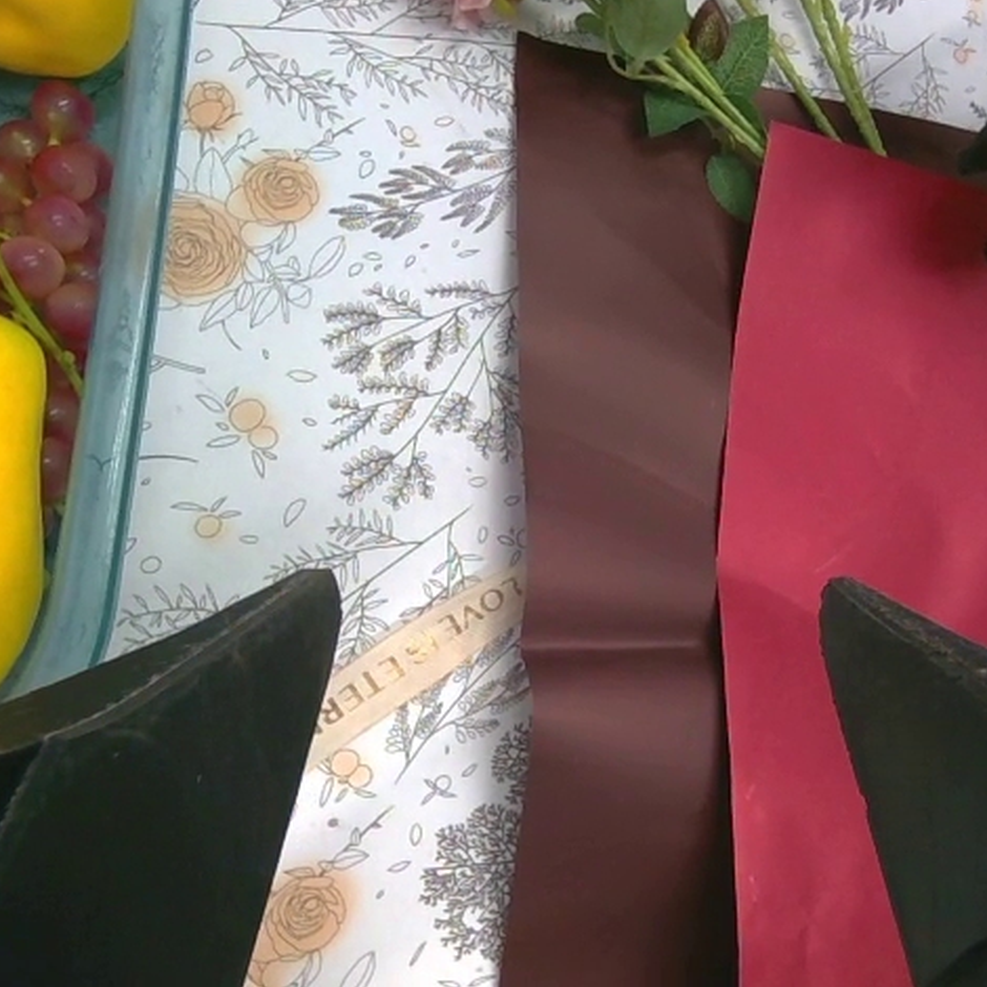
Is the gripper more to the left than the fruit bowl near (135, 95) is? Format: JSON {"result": false}
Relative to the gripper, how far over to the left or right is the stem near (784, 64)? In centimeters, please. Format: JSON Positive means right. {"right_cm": 9.4}
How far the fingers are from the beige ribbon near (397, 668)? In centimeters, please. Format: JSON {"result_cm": 17.1}
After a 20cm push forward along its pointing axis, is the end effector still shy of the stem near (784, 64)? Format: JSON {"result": true}
